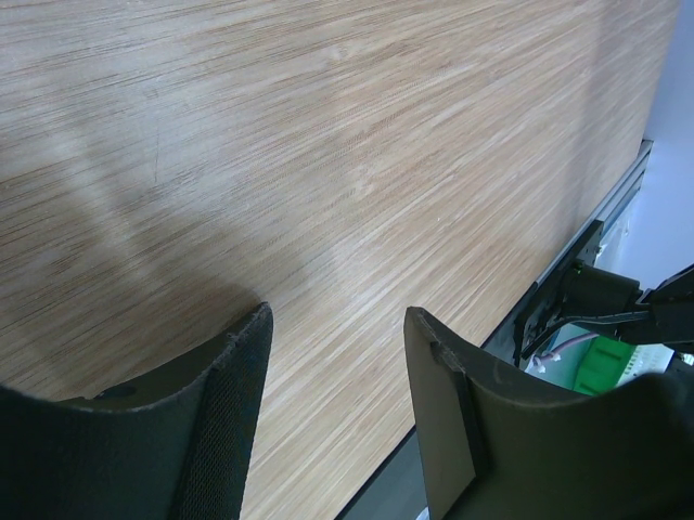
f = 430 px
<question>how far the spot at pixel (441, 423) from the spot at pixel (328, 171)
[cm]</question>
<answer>9.2 centimeters</answer>
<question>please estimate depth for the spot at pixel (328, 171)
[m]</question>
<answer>0.151 meters</answer>
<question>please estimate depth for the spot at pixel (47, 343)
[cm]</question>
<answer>10.0 centimeters</answer>
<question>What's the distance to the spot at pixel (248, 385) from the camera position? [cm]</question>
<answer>11.6 centimeters</answer>
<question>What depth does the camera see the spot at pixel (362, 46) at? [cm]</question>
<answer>14.3 centimeters</answer>
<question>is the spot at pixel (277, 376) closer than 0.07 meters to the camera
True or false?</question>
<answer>False</answer>
